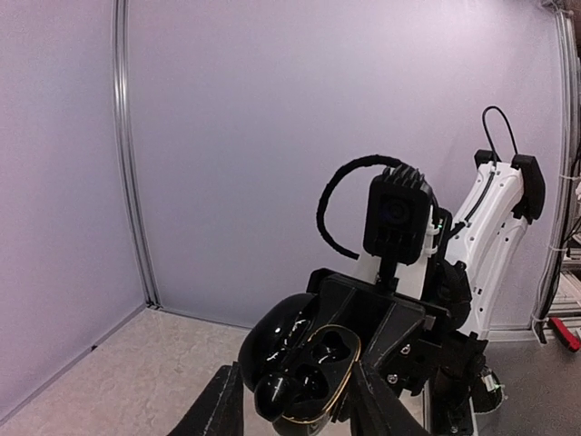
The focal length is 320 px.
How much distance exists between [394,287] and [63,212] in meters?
0.692

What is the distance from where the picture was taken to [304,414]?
9.8 centimetres

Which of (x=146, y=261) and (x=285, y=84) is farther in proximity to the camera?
(x=146, y=261)

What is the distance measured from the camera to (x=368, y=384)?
76mm

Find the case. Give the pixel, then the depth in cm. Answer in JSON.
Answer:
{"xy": [319, 361], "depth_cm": 12.0}

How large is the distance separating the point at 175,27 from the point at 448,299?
2.522 feet

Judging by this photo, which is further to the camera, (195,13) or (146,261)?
(146,261)

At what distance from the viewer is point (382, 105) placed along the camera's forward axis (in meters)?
0.569

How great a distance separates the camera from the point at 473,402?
428 mm

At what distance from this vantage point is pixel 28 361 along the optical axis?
1.523 feet

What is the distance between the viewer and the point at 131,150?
2.486 feet

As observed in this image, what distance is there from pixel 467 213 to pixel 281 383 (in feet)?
1.085

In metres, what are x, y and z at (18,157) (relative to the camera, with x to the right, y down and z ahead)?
(-0.539, -0.121, 0.465)

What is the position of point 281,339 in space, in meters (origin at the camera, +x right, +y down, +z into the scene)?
(-0.004, 0.046, 0.116)

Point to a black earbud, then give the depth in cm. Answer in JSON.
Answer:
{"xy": [272, 391], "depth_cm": 9.7}

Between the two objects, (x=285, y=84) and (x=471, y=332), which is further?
(x=285, y=84)

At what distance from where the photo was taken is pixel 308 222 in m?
0.680

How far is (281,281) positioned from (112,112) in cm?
60.7

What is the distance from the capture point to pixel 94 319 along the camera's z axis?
667 millimetres
